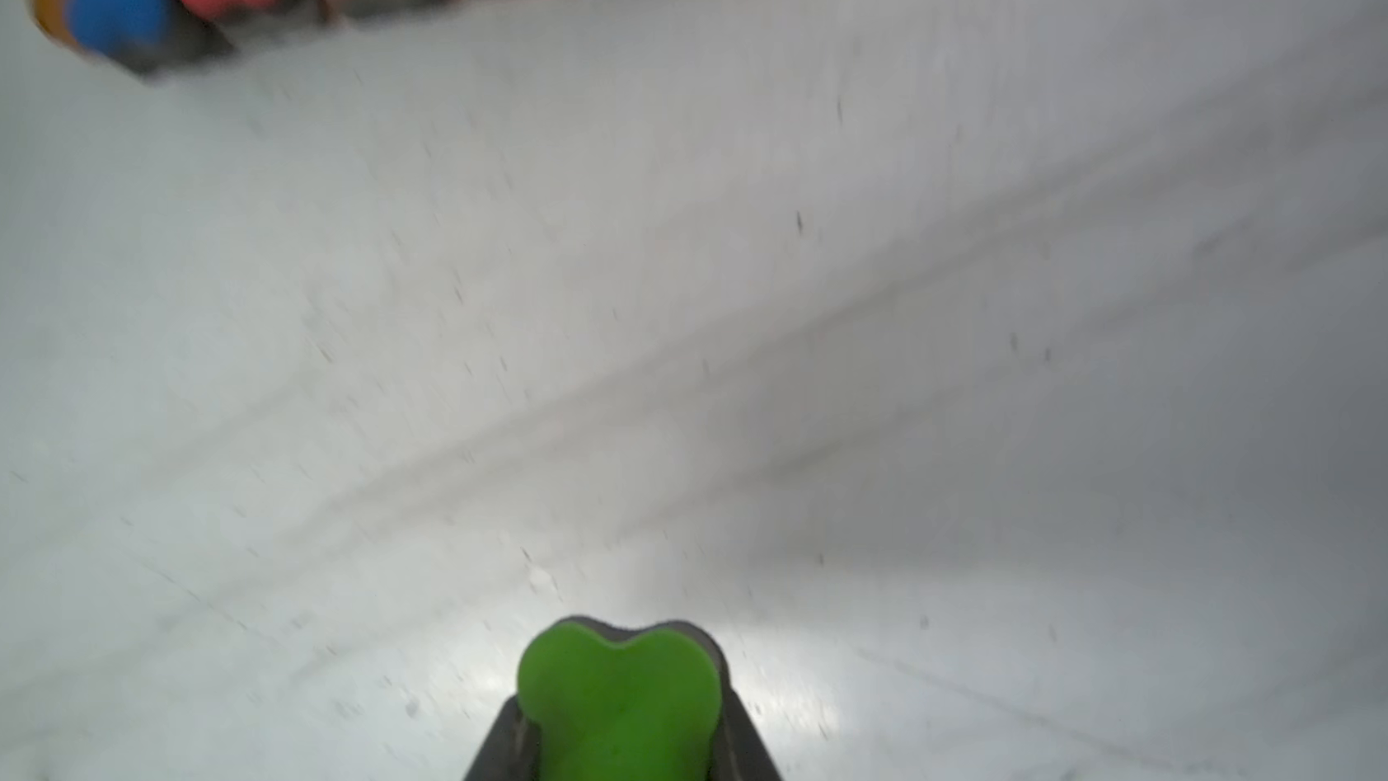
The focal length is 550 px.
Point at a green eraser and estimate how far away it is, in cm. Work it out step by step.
Location: (622, 702)
Opposite edges: (539, 759), (709, 759)
Apparent size = 709 − 539 = 170 px
Actual size ≈ 2.4 cm
Distance = focal length × actual size ÷ apparent size = 550 × 2.4 ÷ 170 = 7.8 cm
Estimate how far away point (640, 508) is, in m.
0.173
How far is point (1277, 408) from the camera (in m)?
0.144
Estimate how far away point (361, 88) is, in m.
0.191
